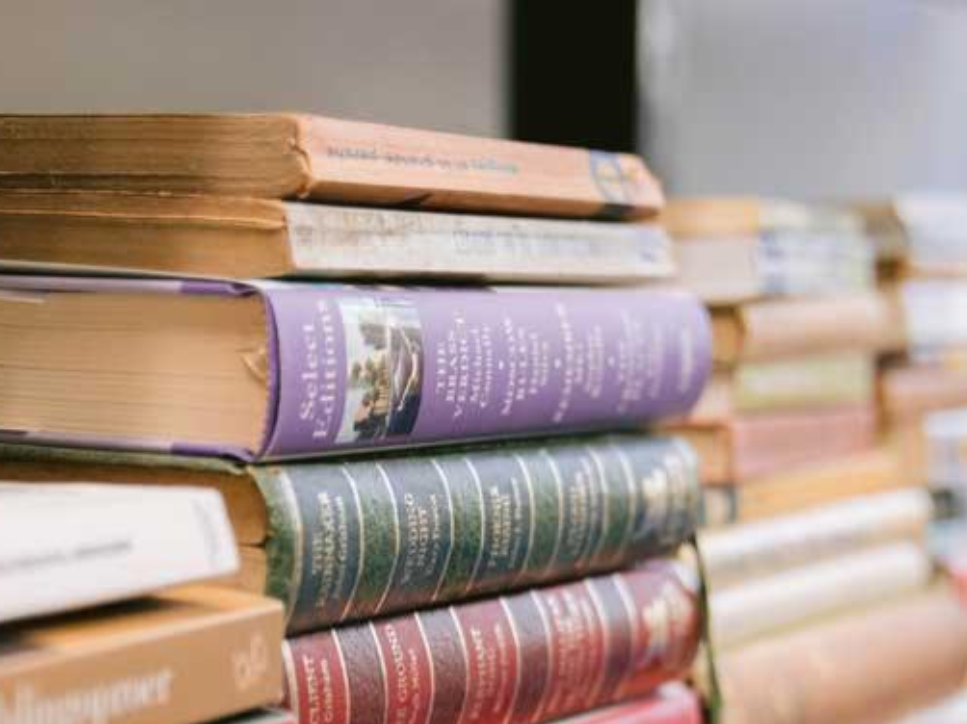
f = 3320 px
Query: Please check if the purple book spine at 476,364's width goes beyond 7 cm. Reply YES or NO.
Result: NO
Query: camera to the thick book at 195,355 distance pls
In centimeters, please.
Result: 70 cm
